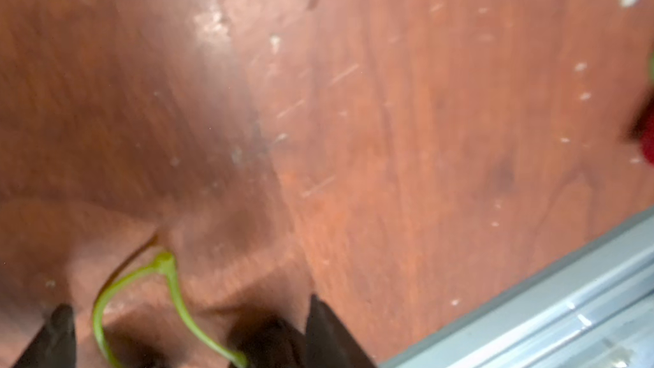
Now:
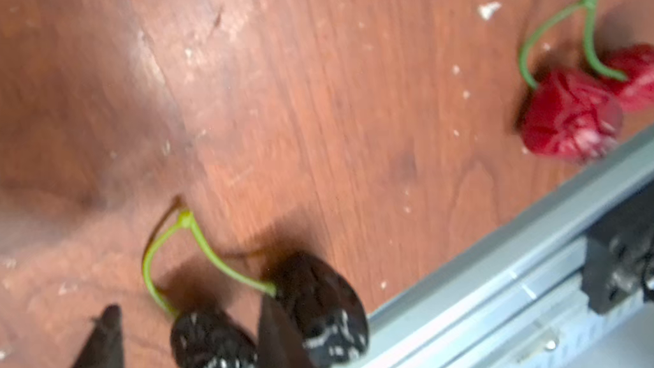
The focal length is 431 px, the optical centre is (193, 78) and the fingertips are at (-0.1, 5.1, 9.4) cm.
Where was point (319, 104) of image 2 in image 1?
[418, 105]
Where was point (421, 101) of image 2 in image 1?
[534, 103]
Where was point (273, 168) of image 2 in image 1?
[355, 178]
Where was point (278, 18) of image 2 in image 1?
[386, 0]
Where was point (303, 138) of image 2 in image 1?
[394, 144]
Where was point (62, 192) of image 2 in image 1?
[113, 204]
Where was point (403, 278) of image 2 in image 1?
[476, 295]
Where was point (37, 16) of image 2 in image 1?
out of view
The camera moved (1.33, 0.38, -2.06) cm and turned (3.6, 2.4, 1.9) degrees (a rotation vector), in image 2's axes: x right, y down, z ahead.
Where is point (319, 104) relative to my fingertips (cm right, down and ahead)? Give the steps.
Match in image 1: (418, 105)
Lens distortion: small
Without the rotation = (418, 105) rotated by (-3.6, -2.4, -1.9) degrees = (398, 124)
Disparity in x = 398 - 319 = 79 px
Pixels from centre = 398 - 193 = 205 px
Depth = (focal length * move right - pixels from centre * move ahead) / disparity = (431 * 1.33 - 205 * (-2.06)) / 79 = (573.23 - (-422.3)) / 79 = 995.53 / 79 = 12.6 cm
Right of the camera = (x - centre x) * depth / focal length = (319 - 193) * 12.6 / 431 = 3.7 cm
Down from the camera = (y - centre y) * depth / focal length = (104 - 78) * 12.6 / 431 = 0.8 cm
From the fingertips = (right, down, depth) - fingertips = (3.7, 0.8, 12.6) - (-0.1, 5.1, 9.4) = (3.8, -4.3, 3.2) cm
Between the fingers? no
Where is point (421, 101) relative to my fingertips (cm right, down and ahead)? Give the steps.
Match in image 1: (534, 103)
Lens distortion: small
Without the rotation = (534, 103) rotated by (-3.6, -2.4, -1.9) degrees = (508, 118)
Disparity in x = 508 - 421 = 87 px
Pixels from centre = 508 - 193 = 315 px
Depth = (focal length * move right - pixels from centre * move ahead) / disparity = (431 * 1.33 - 315 * (-2.06)) / 87 = (573.23 - (-648.9)) / 87 = 1222.13 / 87 = 14.0 cm
Right of the camera = (x - centre x) * depth / focal length = (421 - 193) * 14.0 / 431 = 7.4 cm
Down from the camera = (y - centre y) * depth / focal length = (101 - 78) * 14.0 / 431 = 0.7 cm
From the fingertips = (right, down, depth) - fingertips = (7.4, 0.7, 14.0) - (-0.1, 5.1, 9.4) = (7.5, -4.4, 4.6) cm
Between the fingers? no
